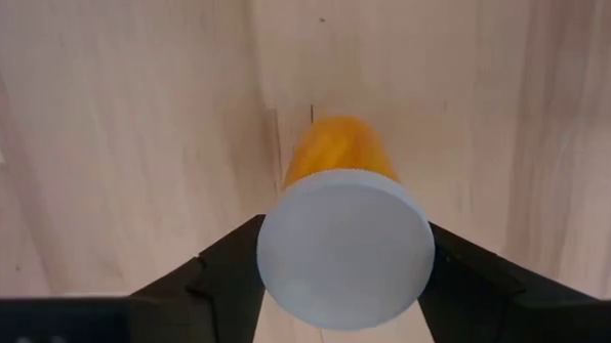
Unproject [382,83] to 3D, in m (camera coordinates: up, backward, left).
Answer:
(0.039, -0.145, -0.034)

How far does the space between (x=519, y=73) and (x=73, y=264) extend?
241 millimetres

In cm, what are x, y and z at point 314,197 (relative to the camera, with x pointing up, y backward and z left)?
(-0.6, -7.4, -0.2)

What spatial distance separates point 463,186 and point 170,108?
0.466 ft

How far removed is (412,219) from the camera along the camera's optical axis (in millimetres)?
75

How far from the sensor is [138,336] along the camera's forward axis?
1.49 inches

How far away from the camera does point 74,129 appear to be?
0.160 m

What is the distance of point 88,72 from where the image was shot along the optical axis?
152 mm

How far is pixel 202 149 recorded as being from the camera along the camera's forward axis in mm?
159

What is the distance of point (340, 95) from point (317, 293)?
0.094 m

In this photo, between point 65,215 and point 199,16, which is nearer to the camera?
point 199,16

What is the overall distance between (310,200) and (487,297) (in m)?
0.040

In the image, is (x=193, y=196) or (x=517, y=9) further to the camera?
(x=193, y=196)

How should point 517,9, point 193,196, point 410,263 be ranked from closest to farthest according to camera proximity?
point 410,263, point 517,9, point 193,196

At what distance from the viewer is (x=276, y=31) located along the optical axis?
0.142 meters

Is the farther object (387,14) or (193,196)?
(193,196)

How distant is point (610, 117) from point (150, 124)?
207 mm

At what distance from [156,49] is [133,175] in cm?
6.2

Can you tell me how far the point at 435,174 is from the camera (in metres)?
0.155

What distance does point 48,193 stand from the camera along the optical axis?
0.559ft

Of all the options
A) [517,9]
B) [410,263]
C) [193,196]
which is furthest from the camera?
[193,196]

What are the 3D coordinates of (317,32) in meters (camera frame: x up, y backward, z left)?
(0.059, -0.141, -0.005)

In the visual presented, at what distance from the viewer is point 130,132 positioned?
0.159 meters
